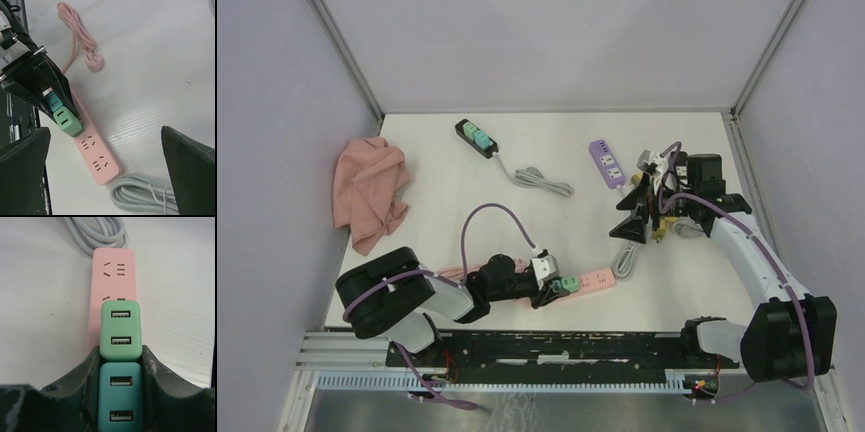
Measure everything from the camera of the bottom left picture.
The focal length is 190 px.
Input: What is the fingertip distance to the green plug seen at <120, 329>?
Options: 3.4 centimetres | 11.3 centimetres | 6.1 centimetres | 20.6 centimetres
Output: 3.4 centimetres
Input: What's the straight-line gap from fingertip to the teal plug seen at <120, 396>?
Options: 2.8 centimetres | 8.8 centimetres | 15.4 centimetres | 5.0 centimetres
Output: 5.0 centimetres
